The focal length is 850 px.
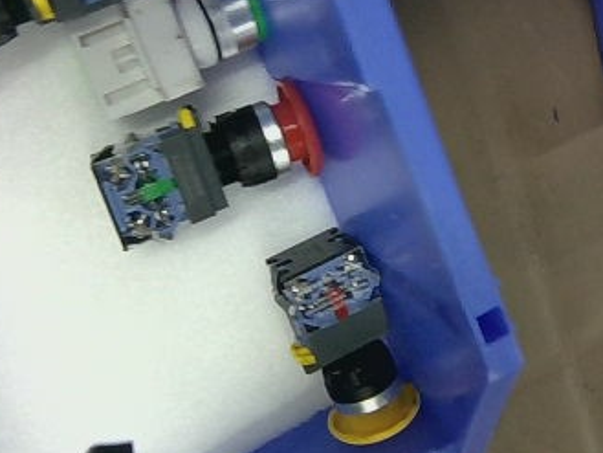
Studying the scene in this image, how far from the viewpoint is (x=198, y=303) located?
34.4 centimetres

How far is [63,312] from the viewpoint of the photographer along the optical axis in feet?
1.085

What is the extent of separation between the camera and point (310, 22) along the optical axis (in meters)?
0.245

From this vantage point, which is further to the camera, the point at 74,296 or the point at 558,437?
the point at 558,437

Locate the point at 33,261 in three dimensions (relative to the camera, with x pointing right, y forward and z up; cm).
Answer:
(-10.0, 32.3, -1.3)

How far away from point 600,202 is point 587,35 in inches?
3.19

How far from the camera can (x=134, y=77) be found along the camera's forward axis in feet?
0.941

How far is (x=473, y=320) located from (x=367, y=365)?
92 mm

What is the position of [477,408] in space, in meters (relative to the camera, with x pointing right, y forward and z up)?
(0.057, 0.278, -0.058)

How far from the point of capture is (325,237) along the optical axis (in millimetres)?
338

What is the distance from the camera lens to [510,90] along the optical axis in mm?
382

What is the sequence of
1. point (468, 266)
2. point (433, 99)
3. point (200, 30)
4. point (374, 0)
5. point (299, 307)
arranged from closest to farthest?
point (374, 0)
point (468, 266)
point (200, 30)
point (299, 307)
point (433, 99)

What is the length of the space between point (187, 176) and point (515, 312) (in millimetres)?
192

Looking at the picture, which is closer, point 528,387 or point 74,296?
point 74,296

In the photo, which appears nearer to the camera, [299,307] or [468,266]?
[468,266]

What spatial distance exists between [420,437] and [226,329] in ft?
0.287

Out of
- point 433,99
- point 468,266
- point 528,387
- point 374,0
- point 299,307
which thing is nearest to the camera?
point 374,0

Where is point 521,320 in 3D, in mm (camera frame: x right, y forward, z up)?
(106, 410, -45)

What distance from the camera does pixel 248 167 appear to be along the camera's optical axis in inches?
11.79

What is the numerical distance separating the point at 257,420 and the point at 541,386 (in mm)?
148

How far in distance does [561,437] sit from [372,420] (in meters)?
0.143

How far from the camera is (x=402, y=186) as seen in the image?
243 mm

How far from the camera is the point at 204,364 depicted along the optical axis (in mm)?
351
